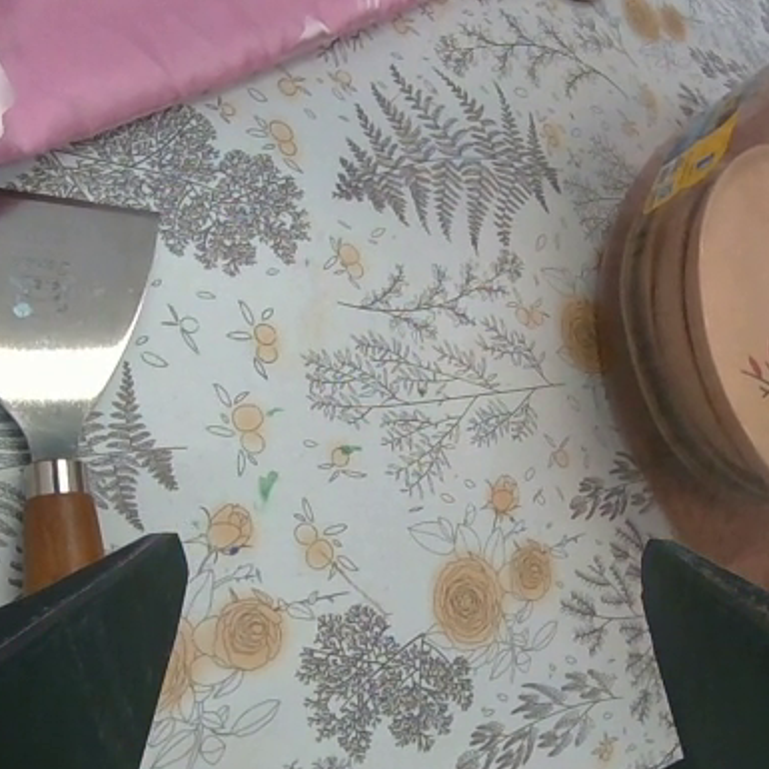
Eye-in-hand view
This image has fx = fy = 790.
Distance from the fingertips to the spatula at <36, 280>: 19.1 centimetres.
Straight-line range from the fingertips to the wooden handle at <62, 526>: 14.2 centimetres.
